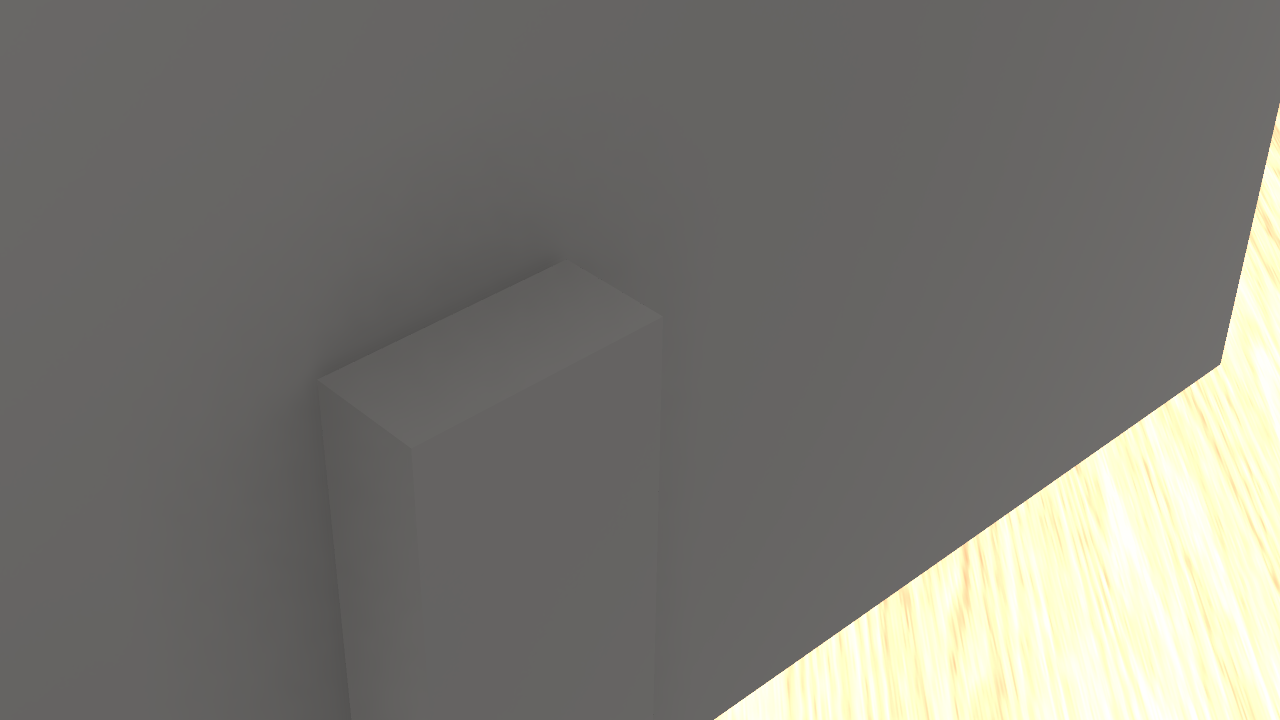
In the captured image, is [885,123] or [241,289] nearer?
[241,289]

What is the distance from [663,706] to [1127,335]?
0.583 ft

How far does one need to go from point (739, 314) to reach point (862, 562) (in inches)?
4.29

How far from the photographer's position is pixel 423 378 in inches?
12.69

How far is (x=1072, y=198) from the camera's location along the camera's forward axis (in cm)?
48.0

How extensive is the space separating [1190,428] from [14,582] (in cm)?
57.6

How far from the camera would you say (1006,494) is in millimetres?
526

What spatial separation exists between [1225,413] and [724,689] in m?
0.393

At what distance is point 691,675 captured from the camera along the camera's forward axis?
0.451m

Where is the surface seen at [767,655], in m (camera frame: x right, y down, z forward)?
(0.031, 0.071, 0.472)

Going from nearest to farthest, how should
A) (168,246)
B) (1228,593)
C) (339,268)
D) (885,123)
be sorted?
(168,246), (339,268), (885,123), (1228,593)

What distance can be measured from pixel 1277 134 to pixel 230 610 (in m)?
0.771

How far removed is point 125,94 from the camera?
27.3 cm

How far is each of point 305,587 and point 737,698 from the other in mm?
157

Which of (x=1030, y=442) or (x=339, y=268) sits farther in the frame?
(x=1030, y=442)

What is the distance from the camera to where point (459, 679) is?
343 mm

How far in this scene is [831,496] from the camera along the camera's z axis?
1.510 ft

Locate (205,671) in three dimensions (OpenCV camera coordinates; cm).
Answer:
(-7.5, 5.3, 33.6)

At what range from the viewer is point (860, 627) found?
26.89 inches

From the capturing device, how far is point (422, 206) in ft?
1.061

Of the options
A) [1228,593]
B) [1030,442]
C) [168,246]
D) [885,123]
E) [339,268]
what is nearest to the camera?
[168,246]

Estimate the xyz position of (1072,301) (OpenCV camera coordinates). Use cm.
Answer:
(11.1, -1.5, 50.4)
